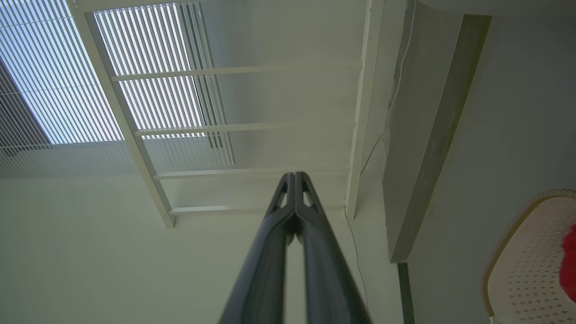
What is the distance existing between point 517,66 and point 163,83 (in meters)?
1.026

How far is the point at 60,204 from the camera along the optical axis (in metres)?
1.072

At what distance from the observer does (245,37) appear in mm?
829

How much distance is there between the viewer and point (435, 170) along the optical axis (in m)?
0.694

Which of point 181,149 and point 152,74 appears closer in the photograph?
point 152,74

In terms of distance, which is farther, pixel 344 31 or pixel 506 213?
pixel 344 31

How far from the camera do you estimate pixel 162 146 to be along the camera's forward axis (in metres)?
1.036

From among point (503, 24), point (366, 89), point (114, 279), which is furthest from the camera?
point (114, 279)

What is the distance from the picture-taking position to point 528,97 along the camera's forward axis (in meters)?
0.410

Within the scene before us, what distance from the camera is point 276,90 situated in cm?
93.8

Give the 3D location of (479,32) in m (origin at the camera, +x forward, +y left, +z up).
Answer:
(0.486, -0.447, 0.300)

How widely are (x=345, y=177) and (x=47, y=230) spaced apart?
4.903 feet

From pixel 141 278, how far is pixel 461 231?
1.244 m

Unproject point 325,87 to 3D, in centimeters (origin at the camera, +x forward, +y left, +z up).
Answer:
(93.1, -16.1, 31.5)

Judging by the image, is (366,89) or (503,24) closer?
(503,24)

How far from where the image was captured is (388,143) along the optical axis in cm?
93.2

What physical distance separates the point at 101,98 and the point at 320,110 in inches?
39.67

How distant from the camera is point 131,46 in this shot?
2.462ft

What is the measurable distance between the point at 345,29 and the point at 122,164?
1.236 m

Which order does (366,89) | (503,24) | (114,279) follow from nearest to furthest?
(503,24) < (366,89) < (114,279)

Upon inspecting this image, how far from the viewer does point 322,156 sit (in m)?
1.068

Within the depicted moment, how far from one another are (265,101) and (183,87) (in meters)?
0.330

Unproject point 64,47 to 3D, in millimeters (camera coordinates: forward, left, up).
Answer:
(857, 924, 477)
